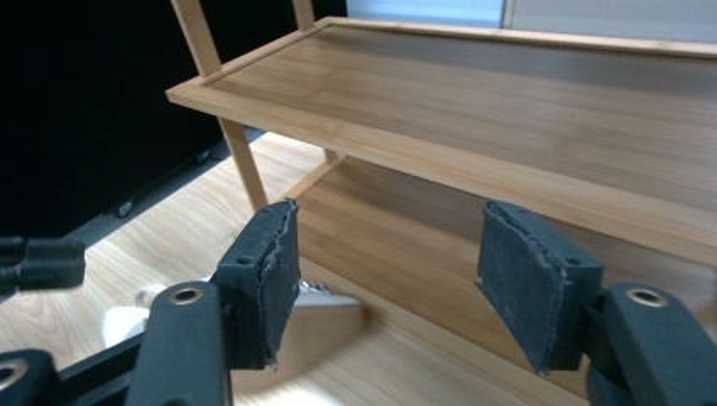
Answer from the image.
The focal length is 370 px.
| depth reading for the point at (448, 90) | 29.9 cm |
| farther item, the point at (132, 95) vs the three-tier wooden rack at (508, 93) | the point at (132, 95) |
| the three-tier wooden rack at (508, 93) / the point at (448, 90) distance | 4.5 cm |
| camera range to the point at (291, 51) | 40.6 cm |
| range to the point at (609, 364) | 6.3 cm |
